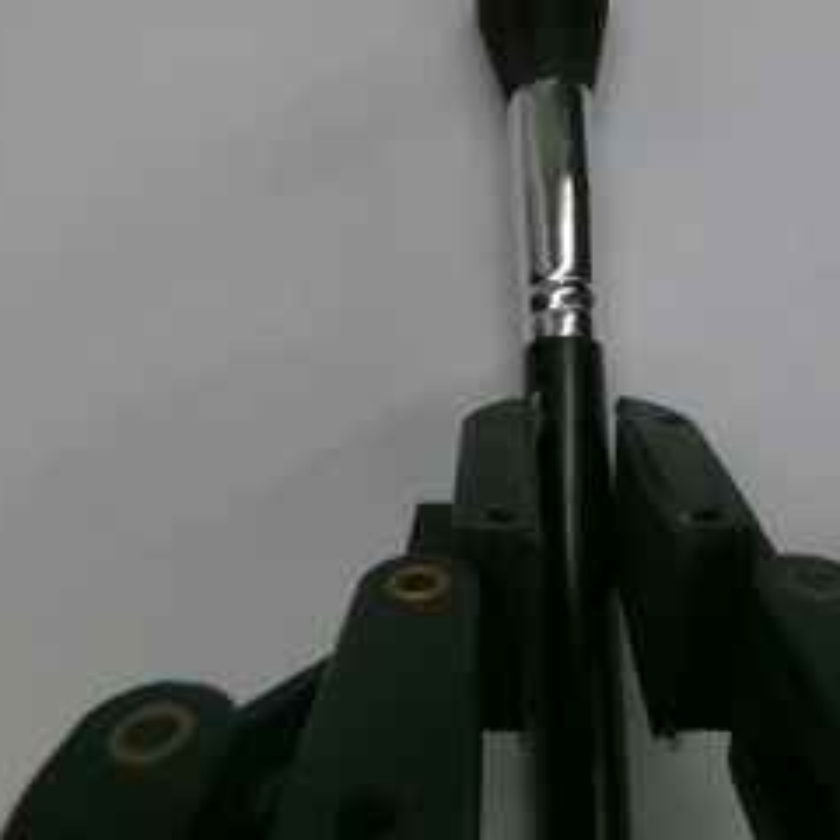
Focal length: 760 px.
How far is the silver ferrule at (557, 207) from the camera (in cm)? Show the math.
Actual size ≈ 1.0 cm
Opposite edges: (517, 208), (591, 207)
Apparent size = √((591 - 517)² + (208 - 207)²) = 74 px
Depth = focal length × actual size / apparent size = 760 × 1.0 / 74 = 10.3 cm
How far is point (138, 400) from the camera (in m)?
0.118
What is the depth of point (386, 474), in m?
0.114
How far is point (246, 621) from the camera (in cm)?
10.7
